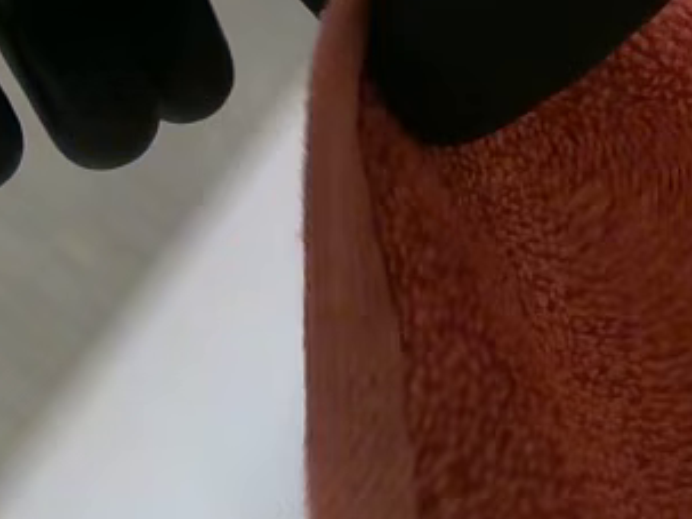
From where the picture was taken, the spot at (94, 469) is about 20 in away.
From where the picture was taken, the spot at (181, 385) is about 20 in away.
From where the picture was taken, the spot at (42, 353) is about 24 in away.
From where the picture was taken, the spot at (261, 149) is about 25 in away.
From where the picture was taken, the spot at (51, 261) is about 23 in away.
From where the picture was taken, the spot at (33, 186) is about 23 in away.
